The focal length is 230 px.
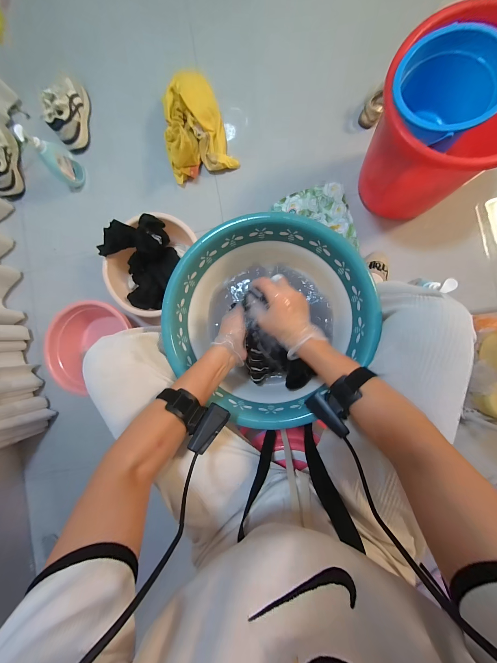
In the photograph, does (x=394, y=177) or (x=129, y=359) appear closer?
(x=129, y=359)

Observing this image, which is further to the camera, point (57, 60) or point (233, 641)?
point (57, 60)

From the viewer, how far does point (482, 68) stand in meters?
0.468

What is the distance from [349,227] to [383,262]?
0.159 metres

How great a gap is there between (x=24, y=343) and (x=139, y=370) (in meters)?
0.898

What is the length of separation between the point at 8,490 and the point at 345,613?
1.309 metres

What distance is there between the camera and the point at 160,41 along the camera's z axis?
133.4 cm

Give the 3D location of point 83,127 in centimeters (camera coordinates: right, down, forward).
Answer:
(-65.1, -80.7, 90.1)

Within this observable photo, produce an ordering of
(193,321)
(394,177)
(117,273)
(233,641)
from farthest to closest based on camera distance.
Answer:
(117,273) > (394,177) > (193,321) > (233,641)

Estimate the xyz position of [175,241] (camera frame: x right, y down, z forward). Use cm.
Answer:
(-23.9, -29.3, 74.4)

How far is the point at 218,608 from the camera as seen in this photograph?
174 mm

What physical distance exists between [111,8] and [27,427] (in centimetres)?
207.5

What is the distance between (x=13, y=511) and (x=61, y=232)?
3.701 ft

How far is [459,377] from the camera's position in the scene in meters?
0.312

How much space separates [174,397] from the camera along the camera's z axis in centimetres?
32.8

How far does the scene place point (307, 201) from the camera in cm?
75.4

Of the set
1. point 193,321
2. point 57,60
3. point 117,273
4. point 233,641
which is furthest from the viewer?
point 57,60

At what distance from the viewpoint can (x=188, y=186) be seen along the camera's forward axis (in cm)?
86.2

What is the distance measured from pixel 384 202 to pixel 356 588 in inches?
34.83

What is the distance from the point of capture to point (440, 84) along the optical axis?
0.538m

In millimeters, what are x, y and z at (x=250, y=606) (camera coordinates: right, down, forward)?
(1, 210, 174)

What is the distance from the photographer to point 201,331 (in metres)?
0.508

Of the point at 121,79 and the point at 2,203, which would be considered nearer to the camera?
the point at 2,203
